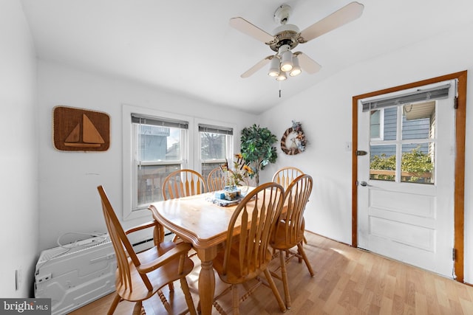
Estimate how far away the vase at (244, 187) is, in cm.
211.7
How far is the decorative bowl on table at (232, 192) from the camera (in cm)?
183.7
